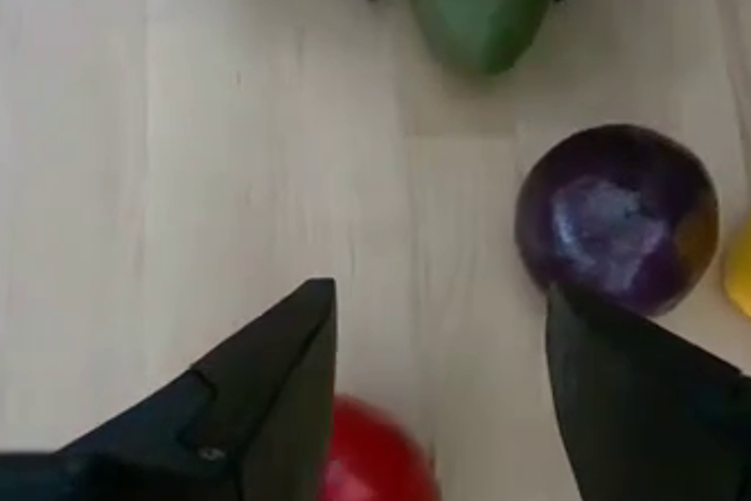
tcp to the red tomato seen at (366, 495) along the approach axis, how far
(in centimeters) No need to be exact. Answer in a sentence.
The approach depth from the fingertips to the red tomato seen at (366, 495) is about 5 cm.

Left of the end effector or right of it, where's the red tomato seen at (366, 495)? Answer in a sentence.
To line up with the red tomato seen at (366, 495), the gripper must shift left.

